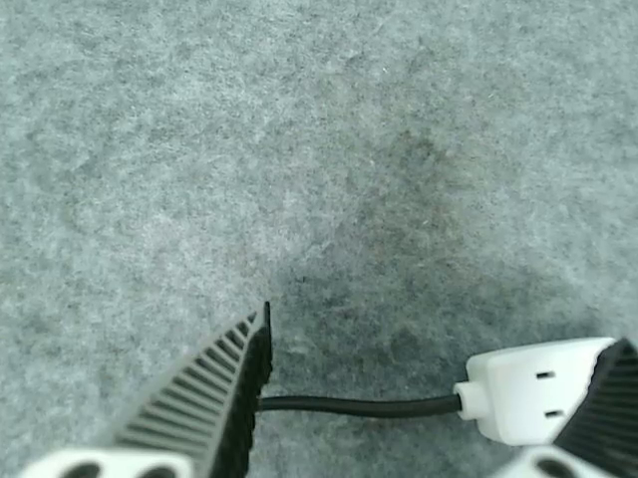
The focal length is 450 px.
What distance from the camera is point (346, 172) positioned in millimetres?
175

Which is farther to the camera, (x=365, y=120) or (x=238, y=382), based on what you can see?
(x=365, y=120)

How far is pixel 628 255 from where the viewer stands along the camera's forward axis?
7.13 inches

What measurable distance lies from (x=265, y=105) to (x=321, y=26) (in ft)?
0.15

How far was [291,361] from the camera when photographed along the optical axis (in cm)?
15.7

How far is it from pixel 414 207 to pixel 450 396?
0.07 meters

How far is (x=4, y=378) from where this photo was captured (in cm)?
14.6

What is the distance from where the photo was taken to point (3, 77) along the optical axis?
0.552 ft

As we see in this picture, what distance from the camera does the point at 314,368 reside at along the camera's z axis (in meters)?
0.16

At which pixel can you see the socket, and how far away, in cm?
(528, 399), 14.5 cm

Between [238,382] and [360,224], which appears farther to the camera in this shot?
[360,224]

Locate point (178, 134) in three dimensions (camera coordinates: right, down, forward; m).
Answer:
(-0.053, -0.040, 0.171)

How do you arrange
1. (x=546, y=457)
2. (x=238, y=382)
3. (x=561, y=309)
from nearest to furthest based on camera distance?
(x=546, y=457) → (x=238, y=382) → (x=561, y=309)

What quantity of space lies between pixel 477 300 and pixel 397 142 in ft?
0.23

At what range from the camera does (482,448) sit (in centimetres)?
15.8

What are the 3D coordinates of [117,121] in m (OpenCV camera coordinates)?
(-0.075, -0.044, 0.169)

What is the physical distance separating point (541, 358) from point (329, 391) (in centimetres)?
7.1

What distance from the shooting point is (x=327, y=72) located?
0.612 ft
